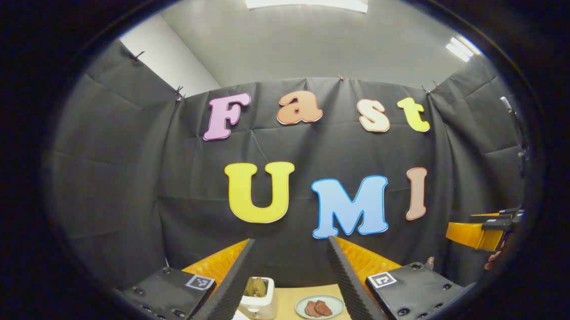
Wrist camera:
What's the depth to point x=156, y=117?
819 millimeters.

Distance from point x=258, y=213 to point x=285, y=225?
137 millimeters.

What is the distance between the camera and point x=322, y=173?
712 millimeters.

